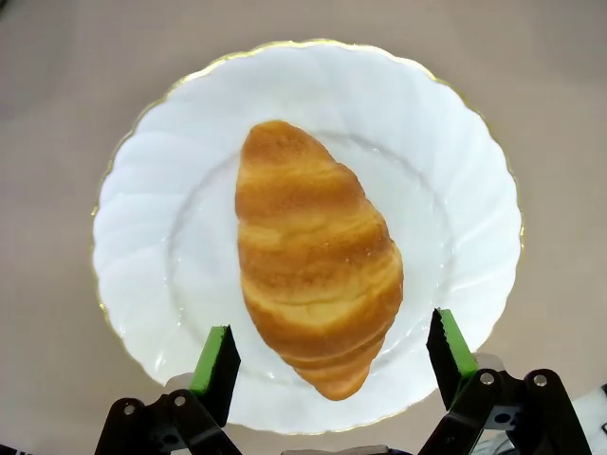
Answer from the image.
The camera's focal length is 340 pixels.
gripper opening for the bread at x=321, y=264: 6.7 centimetres
